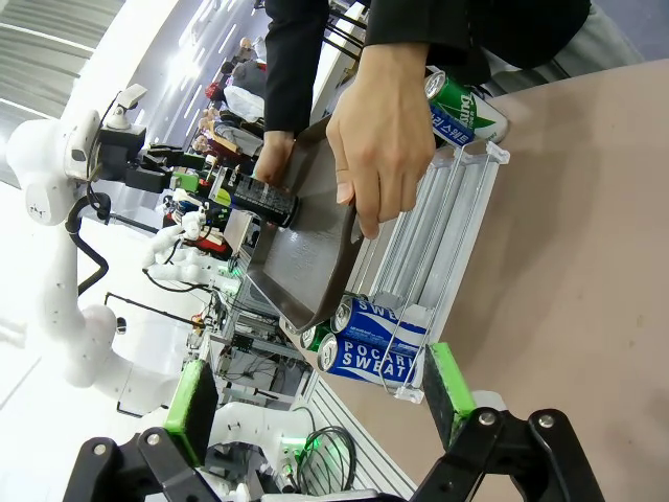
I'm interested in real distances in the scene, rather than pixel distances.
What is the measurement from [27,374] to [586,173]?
4.240 m

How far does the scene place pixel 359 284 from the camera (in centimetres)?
77.0

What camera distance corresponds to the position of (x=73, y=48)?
3.037m

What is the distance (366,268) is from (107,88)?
407.8 centimetres

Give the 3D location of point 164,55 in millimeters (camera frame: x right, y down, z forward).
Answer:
(-2152, -2563, 3981)

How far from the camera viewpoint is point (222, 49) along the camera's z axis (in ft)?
15.067

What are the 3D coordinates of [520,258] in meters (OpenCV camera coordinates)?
(0.225, -0.001, 0.428)

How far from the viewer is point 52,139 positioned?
0.427 meters

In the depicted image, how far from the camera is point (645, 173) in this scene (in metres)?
0.293

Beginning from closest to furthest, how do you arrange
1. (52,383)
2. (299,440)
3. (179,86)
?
(299,440) → (52,383) → (179,86)

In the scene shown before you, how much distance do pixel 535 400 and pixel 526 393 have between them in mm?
15

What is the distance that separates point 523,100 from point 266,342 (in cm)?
257.3

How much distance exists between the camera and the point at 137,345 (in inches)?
96.17

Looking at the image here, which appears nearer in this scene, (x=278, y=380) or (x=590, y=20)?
(x=590, y=20)

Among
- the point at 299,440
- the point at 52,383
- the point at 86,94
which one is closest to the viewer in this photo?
the point at 299,440

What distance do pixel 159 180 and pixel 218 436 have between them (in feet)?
2.255

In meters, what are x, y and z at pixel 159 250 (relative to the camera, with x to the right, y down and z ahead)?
(-1.216, -0.062, 2.440)

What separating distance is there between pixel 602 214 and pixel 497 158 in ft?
0.651

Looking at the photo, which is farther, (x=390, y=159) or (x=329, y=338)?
(x=329, y=338)

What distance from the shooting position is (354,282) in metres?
0.784

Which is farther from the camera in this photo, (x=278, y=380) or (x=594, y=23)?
(x=278, y=380)

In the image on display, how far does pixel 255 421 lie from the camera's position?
3.035ft

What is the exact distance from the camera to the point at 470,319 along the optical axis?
0.468 m
